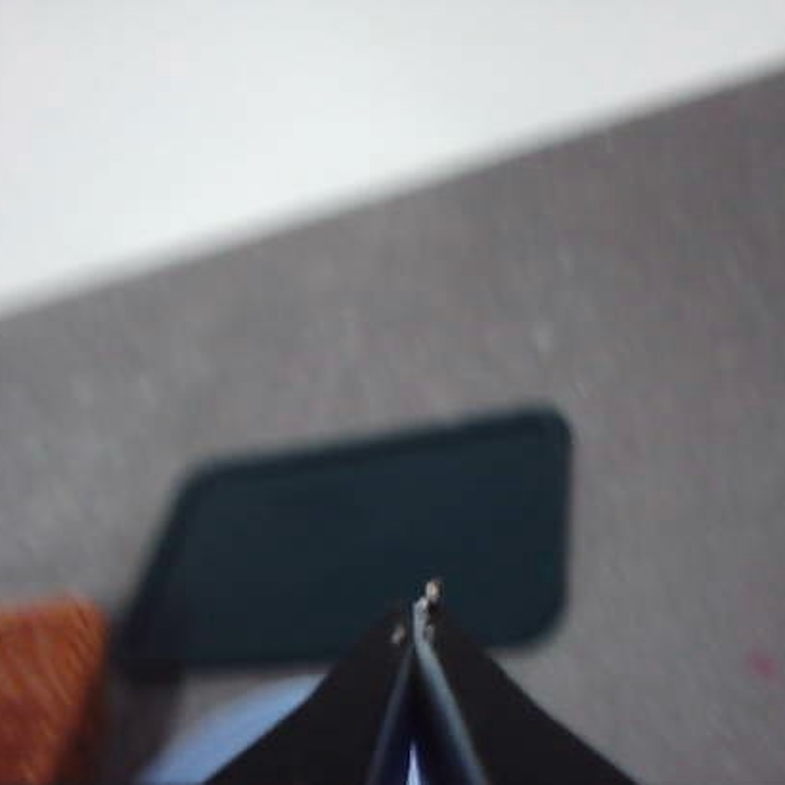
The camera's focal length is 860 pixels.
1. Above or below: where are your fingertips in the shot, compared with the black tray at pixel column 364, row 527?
The fingertips appear below the black tray at pixel column 364, row 527 in the shot.
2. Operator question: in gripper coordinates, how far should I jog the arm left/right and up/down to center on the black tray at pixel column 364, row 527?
It's 1.2 in left and 5.7 in down.
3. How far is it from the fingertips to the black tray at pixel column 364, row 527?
It measures 14.7 in.
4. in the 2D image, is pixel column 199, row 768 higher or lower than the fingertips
In the 2D image, pixel column 199, row 768 appears lower than the fingertips.
